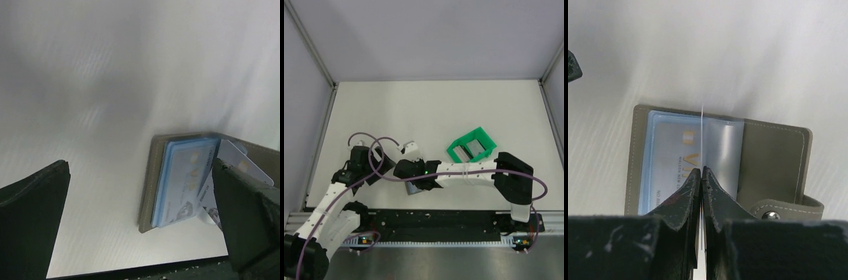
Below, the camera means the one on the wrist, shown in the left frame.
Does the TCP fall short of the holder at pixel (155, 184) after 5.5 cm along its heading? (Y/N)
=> N
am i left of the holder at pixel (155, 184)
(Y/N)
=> Y
